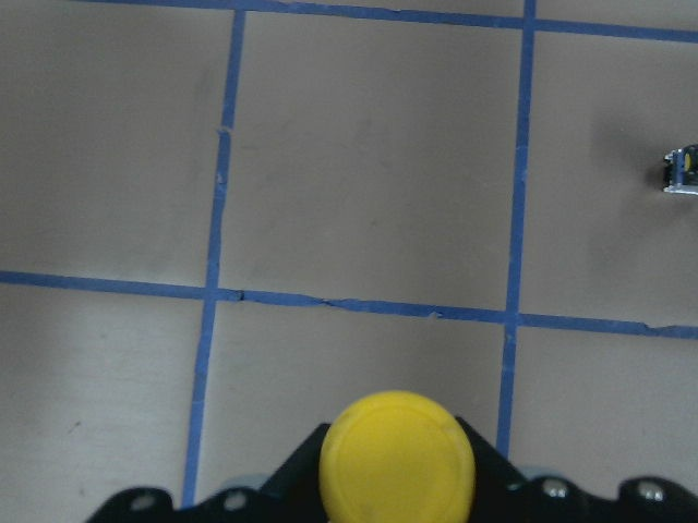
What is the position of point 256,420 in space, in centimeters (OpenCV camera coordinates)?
(-7.7, 12.7, 39.5)

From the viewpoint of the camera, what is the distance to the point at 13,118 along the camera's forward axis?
1.359ft

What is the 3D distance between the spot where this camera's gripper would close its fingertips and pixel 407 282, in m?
0.246

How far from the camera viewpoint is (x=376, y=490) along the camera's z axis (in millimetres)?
116

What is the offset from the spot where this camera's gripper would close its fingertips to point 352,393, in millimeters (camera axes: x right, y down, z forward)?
(-13, 46, 236)

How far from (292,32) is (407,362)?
28.4 cm

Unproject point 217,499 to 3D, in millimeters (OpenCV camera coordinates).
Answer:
(-29, 50, 105)

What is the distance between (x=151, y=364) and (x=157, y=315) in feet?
0.128

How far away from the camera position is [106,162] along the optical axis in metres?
0.410

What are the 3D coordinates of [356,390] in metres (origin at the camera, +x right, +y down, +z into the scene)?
(0.001, 0.104, 0.395)

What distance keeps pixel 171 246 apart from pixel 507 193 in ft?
0.894

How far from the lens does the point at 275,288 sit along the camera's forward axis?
1.317 ft

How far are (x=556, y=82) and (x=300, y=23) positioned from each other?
0.215 meters

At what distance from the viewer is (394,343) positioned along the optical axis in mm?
397

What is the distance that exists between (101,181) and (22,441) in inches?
8.52

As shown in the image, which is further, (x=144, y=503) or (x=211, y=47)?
(x=211, y=47)

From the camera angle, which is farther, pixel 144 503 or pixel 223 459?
pixel 223 459

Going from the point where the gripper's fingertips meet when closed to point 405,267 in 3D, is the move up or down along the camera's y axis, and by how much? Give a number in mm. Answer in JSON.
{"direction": "up", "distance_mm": 53}

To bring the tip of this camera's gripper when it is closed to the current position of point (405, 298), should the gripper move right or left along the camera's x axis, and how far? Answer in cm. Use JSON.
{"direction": "right", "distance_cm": 2.9}

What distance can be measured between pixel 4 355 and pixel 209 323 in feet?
0.549

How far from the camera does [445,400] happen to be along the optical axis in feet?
1.291

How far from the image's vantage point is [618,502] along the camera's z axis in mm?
103

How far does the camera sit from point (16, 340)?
0.402 metres

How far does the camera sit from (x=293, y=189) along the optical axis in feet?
1.333
